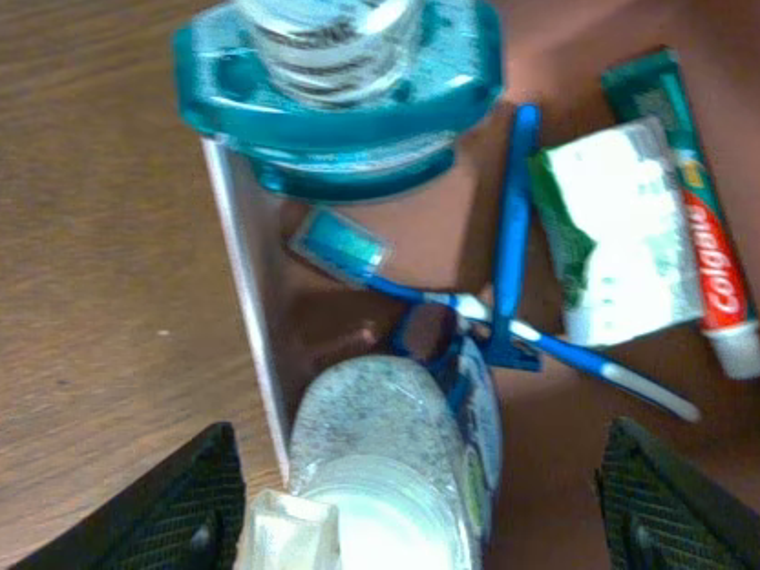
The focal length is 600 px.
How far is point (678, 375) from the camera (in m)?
0.266
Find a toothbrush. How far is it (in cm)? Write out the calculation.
Pixel: (505, 357)
Opposite edges: (513, 126), (513, 368)
Size in pixels = 368 - 126 = 242 px
Actual size: about 10.4 cm
Depth = focal length * actual size / size in pixels = 600 * 10.4 / 242 = 25.8 cm
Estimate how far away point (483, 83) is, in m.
0.133
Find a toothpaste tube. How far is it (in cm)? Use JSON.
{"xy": [642, 83], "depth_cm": 26.2}
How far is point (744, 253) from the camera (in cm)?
25.5
